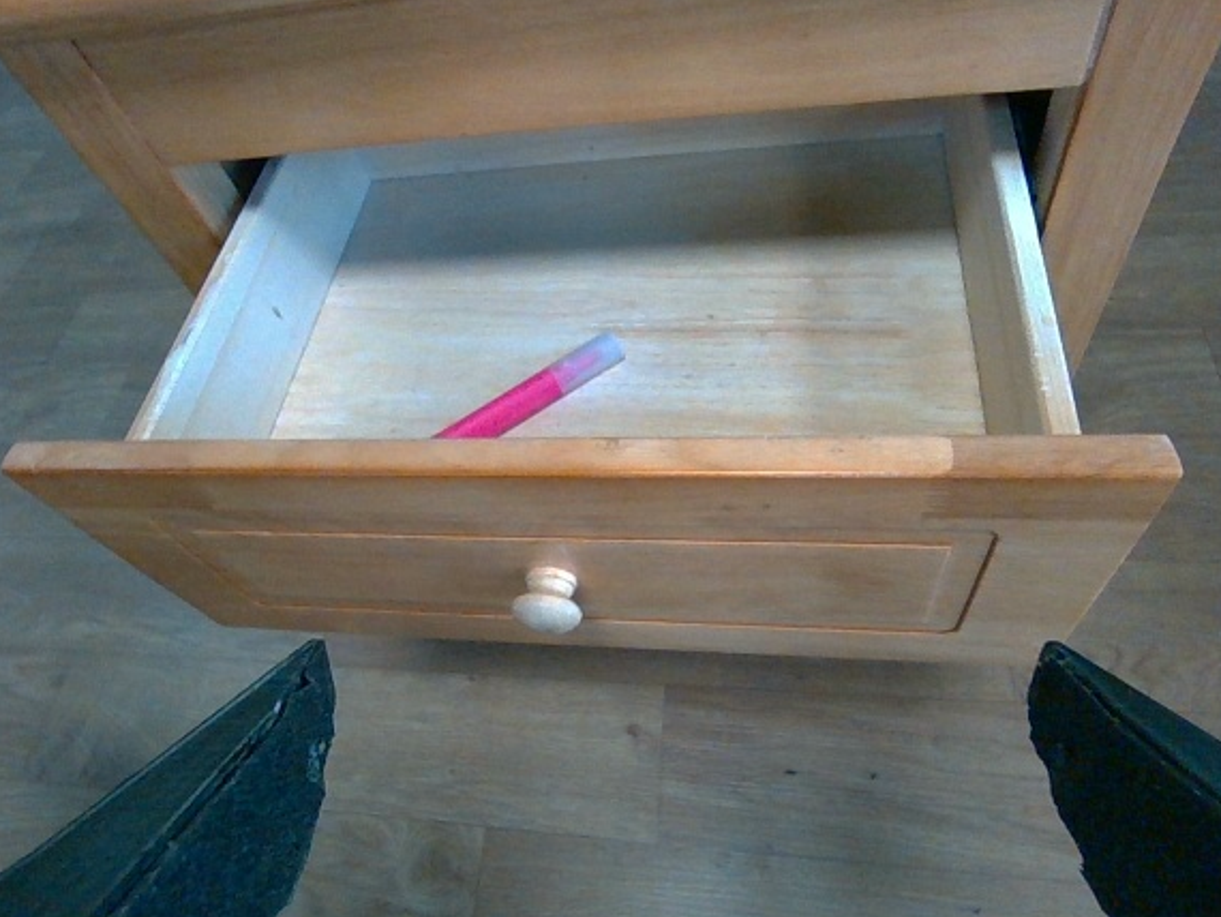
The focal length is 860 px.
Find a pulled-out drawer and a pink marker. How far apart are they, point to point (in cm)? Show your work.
Pulled-out drawer: at (594, 463), depth ≈ 24.6 cm
Pink marker: at (530, 393), depth ≈ 39.2 cm
Offset across the image ≈ 4.5 cm
Depth offset = 39.2 - 24.6 = 14.6 cm
Straight-line distance = sqrt(offset across the image^2 + depth offset^2) = sqrt(4.5^2 + 14.6^2) = 15.3 cm
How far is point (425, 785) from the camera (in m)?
0.619
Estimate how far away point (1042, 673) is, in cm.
9.7
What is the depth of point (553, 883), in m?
0.567
